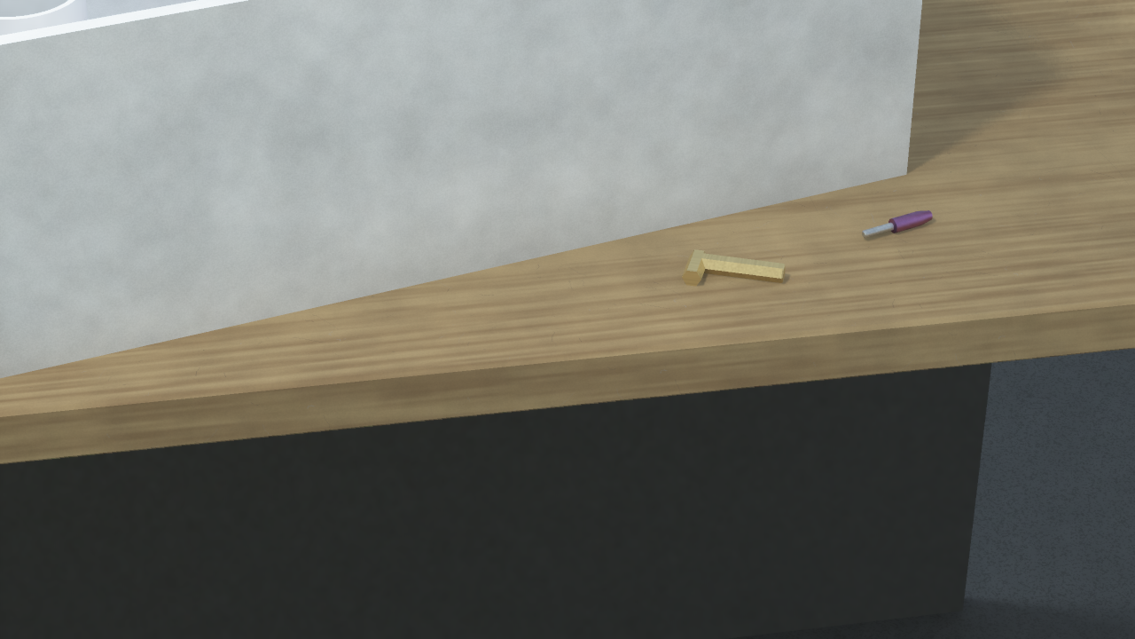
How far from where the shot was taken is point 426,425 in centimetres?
203.5

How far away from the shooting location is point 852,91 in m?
1.29

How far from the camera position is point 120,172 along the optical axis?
3.731ft

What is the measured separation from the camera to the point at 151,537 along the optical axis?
204.7 cm

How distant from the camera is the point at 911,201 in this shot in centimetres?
130.7

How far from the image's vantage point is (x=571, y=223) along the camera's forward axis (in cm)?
125.6

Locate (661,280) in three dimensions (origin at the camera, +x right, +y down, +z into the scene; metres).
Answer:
(0.047, -0.020, 1.241)

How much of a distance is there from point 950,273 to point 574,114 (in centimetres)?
20.5

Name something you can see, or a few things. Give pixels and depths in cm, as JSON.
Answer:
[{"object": "plug", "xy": [901, 223], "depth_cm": 127.5}]

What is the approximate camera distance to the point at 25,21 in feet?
4.19

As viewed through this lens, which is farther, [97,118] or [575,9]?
[575,9]

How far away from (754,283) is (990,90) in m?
0.25

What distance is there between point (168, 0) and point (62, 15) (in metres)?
0.21

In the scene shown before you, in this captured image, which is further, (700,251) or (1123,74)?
(1123,74)

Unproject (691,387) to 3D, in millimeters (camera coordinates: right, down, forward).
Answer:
(60, 33, 1207)

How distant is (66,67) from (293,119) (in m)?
0.11

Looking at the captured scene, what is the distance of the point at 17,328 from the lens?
1158 millimetres

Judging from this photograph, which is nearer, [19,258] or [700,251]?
[19,258]
